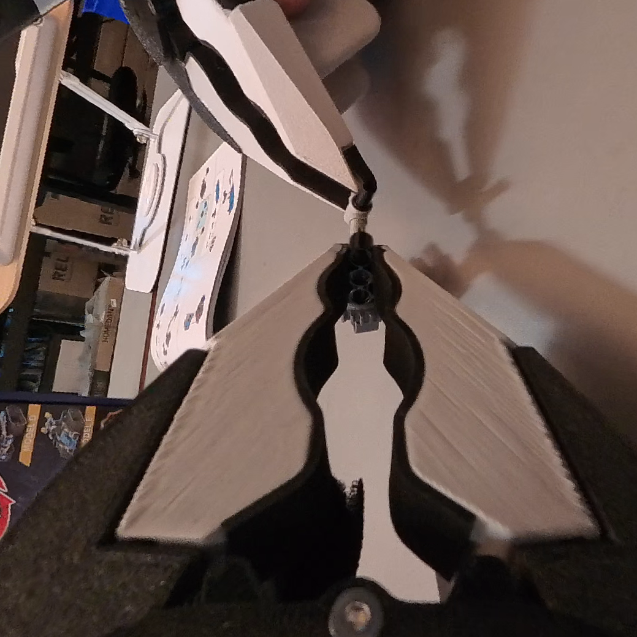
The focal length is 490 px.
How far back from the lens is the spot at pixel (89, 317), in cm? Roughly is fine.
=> 405 centimetres
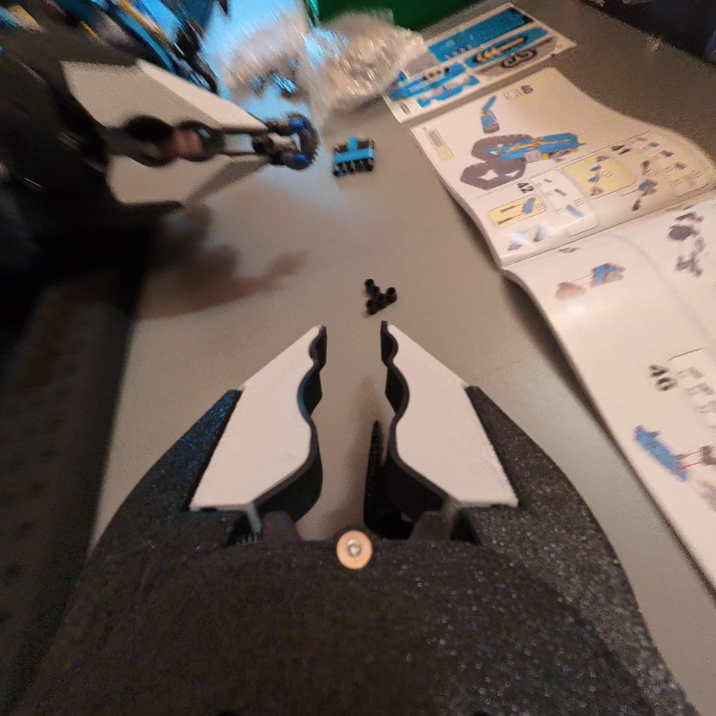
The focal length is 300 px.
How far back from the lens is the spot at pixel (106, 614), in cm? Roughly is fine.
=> 5 centimetres
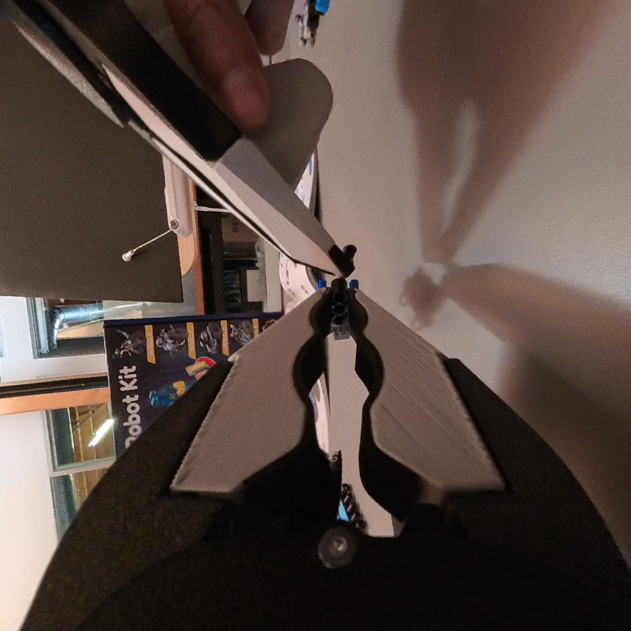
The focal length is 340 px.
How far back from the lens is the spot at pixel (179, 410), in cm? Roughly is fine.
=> 8 centimetres
